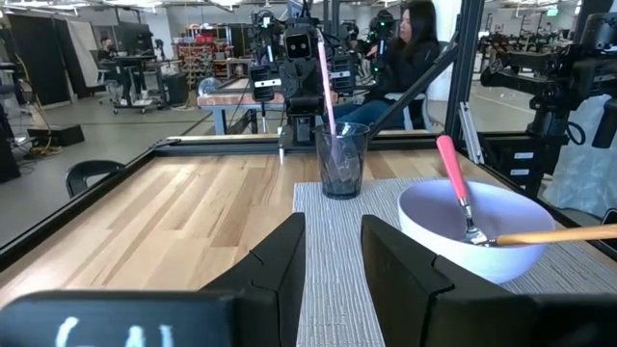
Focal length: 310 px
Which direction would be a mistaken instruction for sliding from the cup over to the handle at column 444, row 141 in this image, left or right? left
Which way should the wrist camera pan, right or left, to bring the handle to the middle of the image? right
